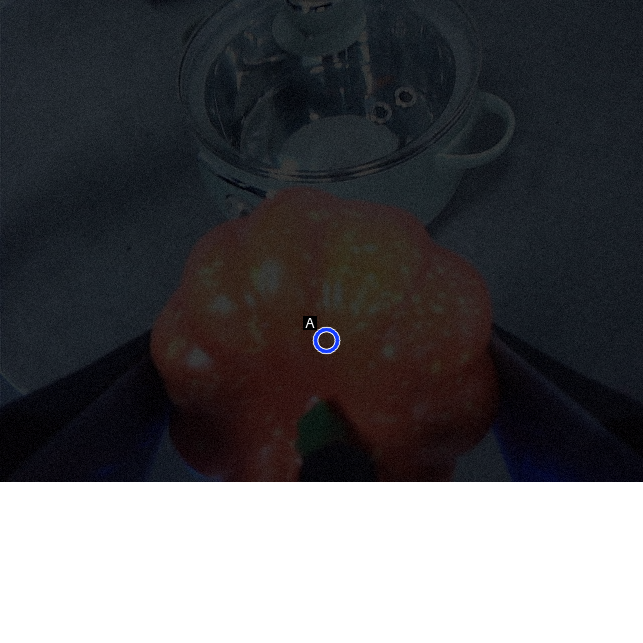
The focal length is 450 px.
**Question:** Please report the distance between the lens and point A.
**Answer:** 79 millimetres.

